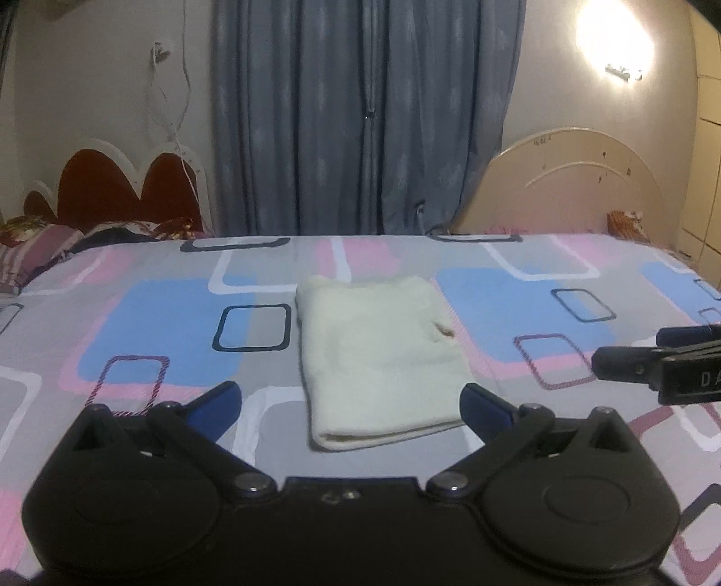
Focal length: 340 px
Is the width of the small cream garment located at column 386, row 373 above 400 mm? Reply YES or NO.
NO
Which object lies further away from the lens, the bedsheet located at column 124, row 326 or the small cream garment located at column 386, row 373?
bedsheet
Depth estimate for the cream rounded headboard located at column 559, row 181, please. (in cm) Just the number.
145.1
